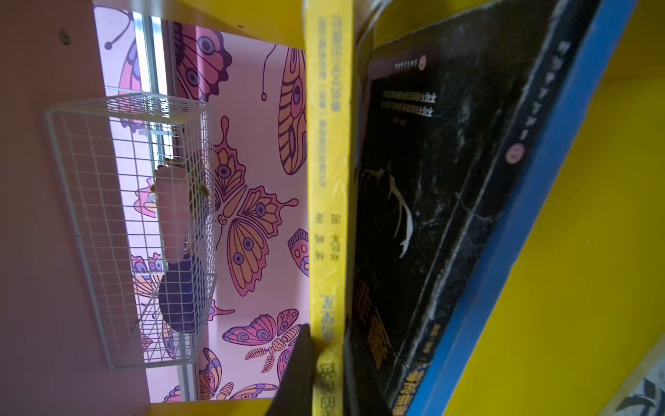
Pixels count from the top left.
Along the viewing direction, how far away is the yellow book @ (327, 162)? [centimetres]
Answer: The depth is 6.6 cm.
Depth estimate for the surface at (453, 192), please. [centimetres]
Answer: I'd say 9.4 cm.
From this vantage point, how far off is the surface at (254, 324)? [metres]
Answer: That's 0.510 m.
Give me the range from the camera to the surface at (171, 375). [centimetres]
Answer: I'd say 53.5 cm.
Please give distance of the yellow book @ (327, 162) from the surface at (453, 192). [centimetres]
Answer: I get 5.9 cm.
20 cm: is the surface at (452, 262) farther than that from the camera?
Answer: No
